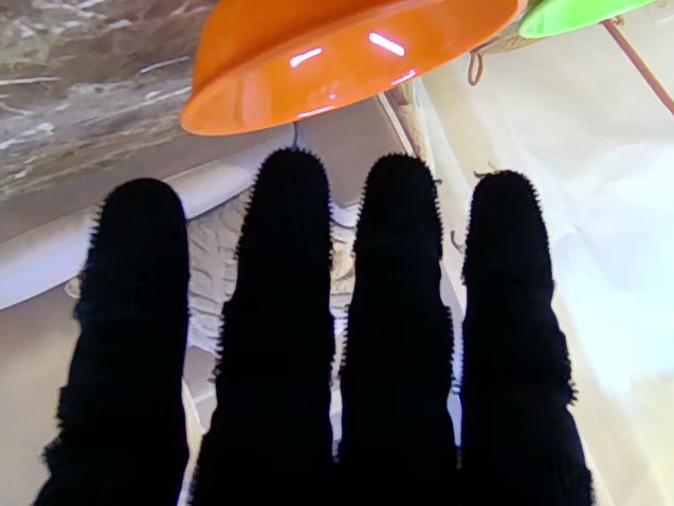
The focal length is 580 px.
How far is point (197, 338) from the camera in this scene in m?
0.50

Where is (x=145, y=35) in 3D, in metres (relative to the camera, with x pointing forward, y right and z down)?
(0.257, -0.084, -0.096)

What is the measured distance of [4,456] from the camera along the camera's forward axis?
48.4cm

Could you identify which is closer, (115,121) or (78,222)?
(115,121)

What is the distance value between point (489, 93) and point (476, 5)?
0.38 metres

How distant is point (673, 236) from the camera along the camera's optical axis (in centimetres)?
60.3

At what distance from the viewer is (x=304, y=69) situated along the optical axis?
0.27 m

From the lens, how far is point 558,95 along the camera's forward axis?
613 mm

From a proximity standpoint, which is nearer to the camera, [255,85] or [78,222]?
[255,85]

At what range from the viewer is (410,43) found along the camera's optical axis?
0.875ft

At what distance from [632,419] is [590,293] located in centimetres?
12.7

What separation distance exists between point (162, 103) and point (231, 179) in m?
0.16

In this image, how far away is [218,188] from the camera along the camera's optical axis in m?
0.53

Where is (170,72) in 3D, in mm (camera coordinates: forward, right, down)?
(319, -90, -99)

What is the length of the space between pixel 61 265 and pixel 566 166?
497mm

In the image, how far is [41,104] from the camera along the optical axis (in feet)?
0.98

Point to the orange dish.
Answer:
(339,32)

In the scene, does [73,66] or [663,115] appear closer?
[73,66]
